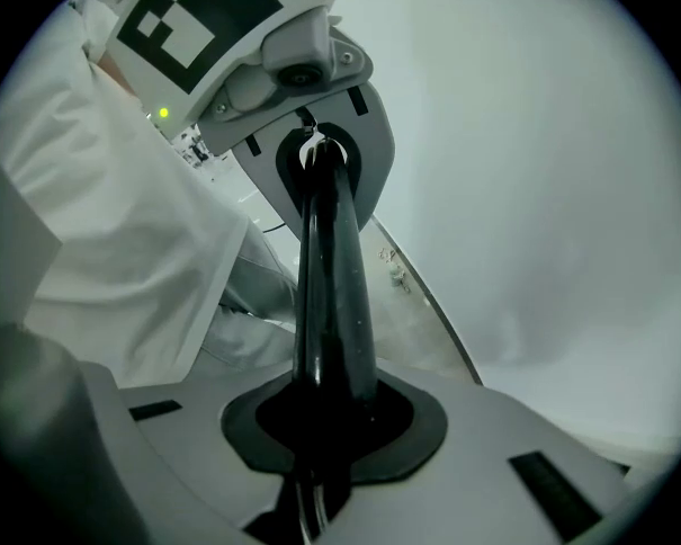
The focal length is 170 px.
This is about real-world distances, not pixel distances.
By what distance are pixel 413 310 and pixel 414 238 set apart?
1.386 feet

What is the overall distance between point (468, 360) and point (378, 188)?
3.286 ft

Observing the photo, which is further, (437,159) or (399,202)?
(399,202)

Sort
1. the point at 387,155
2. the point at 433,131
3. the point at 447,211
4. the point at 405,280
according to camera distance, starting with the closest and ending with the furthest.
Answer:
1. the point at 387,155
2. the point at 433,131
3. the point at 447,211
4. the point at 405,280

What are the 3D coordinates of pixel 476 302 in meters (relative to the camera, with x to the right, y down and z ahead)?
(0.503, 0.111, 0.527)

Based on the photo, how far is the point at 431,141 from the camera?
38.4cm

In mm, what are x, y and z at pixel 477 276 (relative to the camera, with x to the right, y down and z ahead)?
(457, 13, 477)

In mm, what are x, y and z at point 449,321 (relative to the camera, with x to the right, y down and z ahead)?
(564, 254, 775)

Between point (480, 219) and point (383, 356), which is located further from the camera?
point (383, 356)

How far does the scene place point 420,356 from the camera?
2.703 ft

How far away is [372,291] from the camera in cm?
106.9

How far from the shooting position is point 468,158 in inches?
12.09

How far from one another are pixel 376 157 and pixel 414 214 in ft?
2.336

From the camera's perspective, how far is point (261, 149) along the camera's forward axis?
3.36 inches

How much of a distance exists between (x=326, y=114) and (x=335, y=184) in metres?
0.042

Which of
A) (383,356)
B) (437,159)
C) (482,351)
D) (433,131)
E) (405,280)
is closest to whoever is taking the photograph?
(433,131)

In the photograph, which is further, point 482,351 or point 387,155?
point 482,351

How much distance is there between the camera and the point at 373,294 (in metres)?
1.057

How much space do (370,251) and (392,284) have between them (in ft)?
0.957

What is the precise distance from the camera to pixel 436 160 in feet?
1.365

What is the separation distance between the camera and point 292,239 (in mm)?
1489

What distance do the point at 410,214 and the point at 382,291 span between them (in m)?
0.502

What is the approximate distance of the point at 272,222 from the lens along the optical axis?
1.679 metres
